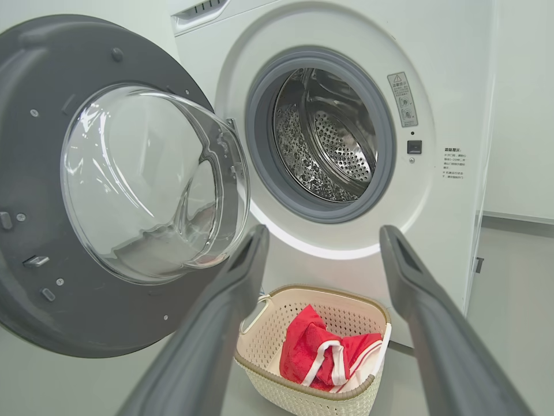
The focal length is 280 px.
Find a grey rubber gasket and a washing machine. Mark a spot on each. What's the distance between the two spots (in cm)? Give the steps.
Grey rubber gasket: at (317, 210), depth ≈ 59.8 cm
Washing machine: at (127, 153), depth ≈ 33.9 cm
Offset across the image ≈ 24.0 cm
Depth offset = 59.8 − 33.9 = 25.9 cm
Total distance = √(offset across the image² + depth offset²) = √(24.0² + 25.9²) = 35.3 cm
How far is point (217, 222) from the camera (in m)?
0.44
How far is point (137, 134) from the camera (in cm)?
35.0
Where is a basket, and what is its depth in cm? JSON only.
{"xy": [352, 315], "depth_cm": 62.9}
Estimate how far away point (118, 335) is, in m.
0.35
